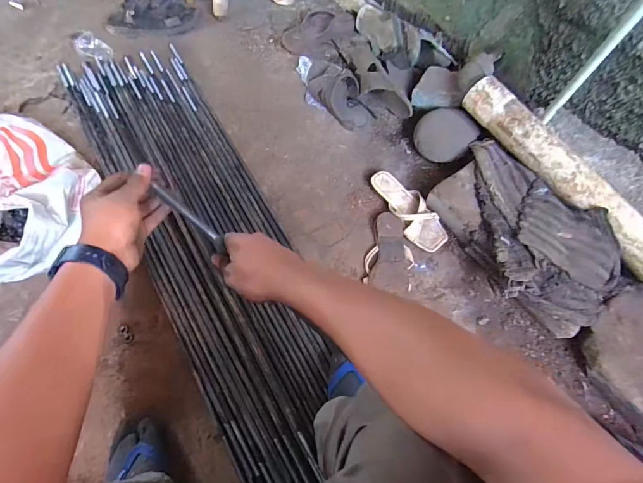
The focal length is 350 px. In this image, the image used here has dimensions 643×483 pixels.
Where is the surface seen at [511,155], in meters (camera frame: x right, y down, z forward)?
(0.478, -0.215, 0.891)

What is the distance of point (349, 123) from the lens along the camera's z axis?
1009 mm

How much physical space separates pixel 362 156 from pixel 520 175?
394 millimetres

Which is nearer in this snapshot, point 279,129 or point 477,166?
point 477,166

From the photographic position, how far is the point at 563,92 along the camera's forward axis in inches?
32.95

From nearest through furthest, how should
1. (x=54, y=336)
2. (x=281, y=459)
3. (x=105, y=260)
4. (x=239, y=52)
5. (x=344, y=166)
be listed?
(x=54, y=336) < (x=105, y=260) < (x=281, y=459) < (x=344, y=166) < (x=239, y=52)

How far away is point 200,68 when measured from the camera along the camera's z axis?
3.620ft

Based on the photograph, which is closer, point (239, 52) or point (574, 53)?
point (574, 53)

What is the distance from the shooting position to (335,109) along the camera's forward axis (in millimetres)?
1017

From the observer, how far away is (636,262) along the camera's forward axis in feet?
2.521

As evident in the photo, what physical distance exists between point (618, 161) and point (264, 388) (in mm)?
982

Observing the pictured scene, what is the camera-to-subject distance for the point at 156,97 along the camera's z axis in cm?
101.9

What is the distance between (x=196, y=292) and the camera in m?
0.752

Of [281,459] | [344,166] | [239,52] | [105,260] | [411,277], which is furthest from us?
[239,52]

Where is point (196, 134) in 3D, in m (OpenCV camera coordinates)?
(-0.340, -0.290, 0.964)

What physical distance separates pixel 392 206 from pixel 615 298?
0.506 meters

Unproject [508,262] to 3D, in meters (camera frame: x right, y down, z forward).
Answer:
(0.399, 0.045, 0.757)

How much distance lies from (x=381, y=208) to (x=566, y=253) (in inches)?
16.07

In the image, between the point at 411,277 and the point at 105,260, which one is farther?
the point at 411,277

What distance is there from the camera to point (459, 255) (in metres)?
0.858

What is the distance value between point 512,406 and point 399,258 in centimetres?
64.8

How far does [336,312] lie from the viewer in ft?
0.978

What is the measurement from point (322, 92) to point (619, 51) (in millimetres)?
703
